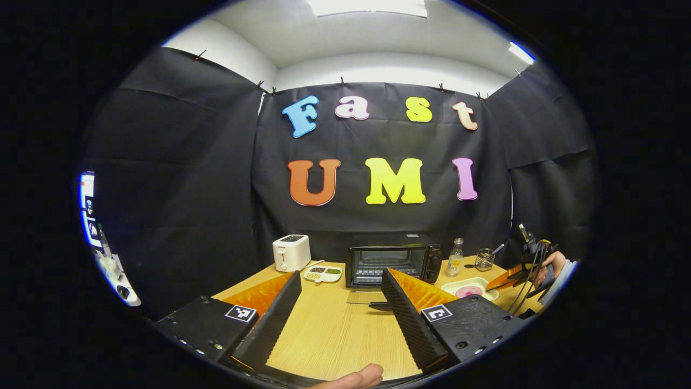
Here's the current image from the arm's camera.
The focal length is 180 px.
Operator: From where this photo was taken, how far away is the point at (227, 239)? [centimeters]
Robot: approximately 73.9cm
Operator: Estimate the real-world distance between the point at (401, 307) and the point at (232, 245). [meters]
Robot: approximately 0.957m
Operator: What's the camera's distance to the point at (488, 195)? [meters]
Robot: approximately 0.793m
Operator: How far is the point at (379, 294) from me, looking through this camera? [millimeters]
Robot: approximately 499mm
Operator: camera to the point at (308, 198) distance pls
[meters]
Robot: approximately 0.942m
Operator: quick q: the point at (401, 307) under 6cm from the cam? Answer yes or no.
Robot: no
